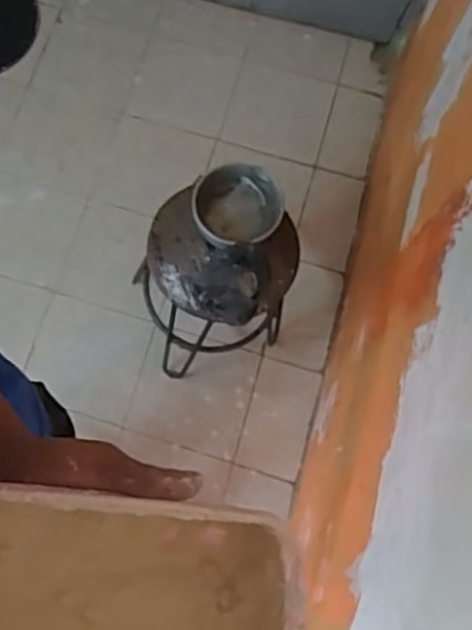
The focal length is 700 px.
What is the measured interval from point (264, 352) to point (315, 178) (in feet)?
1.784

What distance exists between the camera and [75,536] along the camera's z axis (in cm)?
37.7

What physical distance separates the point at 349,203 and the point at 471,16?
0.659 meters

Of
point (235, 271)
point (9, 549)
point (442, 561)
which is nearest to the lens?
point (9, 549)

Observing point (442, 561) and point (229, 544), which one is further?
point (442, 561)

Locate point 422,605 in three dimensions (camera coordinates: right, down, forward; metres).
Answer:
(0.218, 0.346, 0.878)

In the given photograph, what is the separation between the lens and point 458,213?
1.189m

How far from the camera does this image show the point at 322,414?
1.789 m

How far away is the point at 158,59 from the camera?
2078 millimetres

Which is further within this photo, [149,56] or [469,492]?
[149,56]

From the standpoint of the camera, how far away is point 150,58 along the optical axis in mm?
2079

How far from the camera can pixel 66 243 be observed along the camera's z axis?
1.939 m

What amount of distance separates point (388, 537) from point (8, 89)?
1.667 metres

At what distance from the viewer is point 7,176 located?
6.449ft

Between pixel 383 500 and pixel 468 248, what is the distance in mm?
395

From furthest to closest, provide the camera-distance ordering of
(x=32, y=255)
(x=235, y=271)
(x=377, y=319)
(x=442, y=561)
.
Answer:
(x=32, y=255) → (x=377, y=319) → (x=235, y=271) → (x=442, y=561)

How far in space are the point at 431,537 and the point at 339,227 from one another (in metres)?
1.230

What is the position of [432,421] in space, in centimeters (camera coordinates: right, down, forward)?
(27.0, 14.9, 103.2)

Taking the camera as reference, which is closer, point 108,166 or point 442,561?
point 442,561

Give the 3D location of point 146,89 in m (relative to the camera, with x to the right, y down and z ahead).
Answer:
(-0.272, -0.677, 2.062)

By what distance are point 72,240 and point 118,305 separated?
0.789 ft

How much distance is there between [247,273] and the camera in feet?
4.465

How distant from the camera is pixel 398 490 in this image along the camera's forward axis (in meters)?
1.040
